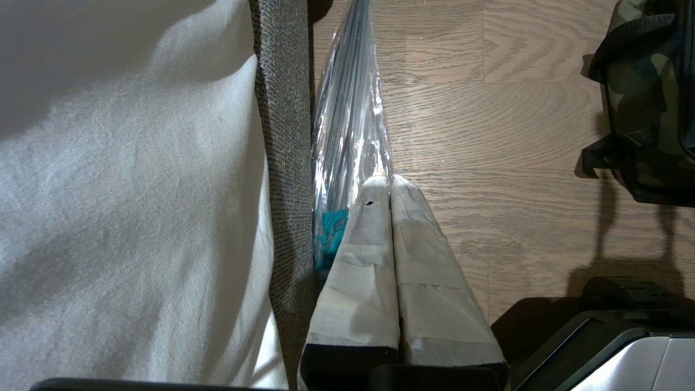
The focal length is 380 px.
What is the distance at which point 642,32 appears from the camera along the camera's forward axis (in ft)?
1.541

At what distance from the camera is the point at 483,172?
579 millimetres

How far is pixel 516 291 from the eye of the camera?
572mm

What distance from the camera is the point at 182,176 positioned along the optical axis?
0.151 meters

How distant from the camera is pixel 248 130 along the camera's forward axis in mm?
214

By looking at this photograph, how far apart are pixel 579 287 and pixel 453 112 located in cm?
33.1

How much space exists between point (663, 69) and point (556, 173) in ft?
0.591

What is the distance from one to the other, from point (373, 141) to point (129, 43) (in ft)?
1.448

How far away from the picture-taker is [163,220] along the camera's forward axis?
0.134 metres

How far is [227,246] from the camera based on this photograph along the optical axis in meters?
0.177

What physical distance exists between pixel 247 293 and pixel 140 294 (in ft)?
0.302

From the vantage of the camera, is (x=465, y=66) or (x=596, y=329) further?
(x=465, y=66)

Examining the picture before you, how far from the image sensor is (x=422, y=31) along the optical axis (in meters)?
0.589

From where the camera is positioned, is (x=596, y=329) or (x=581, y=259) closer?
(x=596, y=329)

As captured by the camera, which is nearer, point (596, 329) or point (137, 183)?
point (137, 183)

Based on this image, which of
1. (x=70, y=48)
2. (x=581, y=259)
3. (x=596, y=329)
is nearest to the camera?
(x=70, y=48)

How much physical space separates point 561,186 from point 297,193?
0.424 metres

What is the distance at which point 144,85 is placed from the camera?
13.9 cm

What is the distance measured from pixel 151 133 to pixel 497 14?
59.3 centimetres

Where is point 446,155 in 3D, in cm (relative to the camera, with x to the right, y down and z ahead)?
(15.3, -6.1, 58.4)

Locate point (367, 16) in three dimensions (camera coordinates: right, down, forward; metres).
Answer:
(0.030, -0.273, 0.579)

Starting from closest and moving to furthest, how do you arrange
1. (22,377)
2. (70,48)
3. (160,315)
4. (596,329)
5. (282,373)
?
(22,377)
(70,48)
(160,315)
(282,373)
(596,329)

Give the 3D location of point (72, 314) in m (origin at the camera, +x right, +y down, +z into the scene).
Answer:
(-0.071, 0.031, 0.096)
